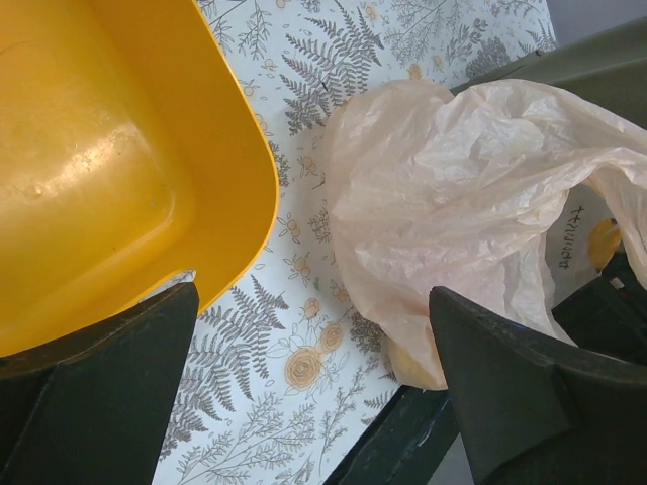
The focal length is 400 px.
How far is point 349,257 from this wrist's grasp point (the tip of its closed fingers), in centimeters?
15.6

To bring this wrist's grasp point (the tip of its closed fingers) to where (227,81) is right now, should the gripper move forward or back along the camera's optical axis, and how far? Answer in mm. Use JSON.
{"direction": "forward", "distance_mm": 53}

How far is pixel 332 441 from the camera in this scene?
15.55 inches

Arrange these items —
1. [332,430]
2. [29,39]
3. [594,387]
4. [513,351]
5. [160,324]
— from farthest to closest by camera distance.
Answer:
[332,430] > [29,39] > [160,324] > [513,351] > [594,387]

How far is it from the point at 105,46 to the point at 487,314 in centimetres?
28.6

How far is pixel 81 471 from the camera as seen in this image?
7.9cm

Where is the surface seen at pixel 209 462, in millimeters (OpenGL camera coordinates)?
(-87, -178, -324)

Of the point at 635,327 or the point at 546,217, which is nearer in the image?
the point at 546,217

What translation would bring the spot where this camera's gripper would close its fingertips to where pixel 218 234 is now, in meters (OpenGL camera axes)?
(-0.060, 0.025, -0.102)

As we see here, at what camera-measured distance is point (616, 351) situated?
0.321m

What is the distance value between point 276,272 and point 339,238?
7.8 centimetres

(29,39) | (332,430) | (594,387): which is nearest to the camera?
(594,387)

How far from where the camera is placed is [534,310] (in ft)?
1.010

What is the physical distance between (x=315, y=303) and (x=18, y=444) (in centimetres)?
32.0

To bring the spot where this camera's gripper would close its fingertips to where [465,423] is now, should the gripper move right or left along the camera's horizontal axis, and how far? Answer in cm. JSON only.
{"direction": "right", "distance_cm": 4.5}

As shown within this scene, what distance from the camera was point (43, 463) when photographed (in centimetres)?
6.9

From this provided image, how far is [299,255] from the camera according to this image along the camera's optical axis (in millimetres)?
366

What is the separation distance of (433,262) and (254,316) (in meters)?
0.157

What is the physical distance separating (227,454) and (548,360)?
0.321 metres

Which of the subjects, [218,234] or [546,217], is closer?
[218,234]

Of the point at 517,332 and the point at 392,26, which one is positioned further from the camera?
the point at 392,26

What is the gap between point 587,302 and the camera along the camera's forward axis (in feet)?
1.090

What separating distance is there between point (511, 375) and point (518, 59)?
1.990 feet

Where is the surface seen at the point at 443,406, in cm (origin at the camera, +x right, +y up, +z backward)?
(15.9, -20.0, -49.2)

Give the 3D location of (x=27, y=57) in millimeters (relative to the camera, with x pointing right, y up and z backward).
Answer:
(-179, 117, -243)

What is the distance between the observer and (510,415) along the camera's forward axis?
0.289 feet

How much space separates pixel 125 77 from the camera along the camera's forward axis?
0.269m
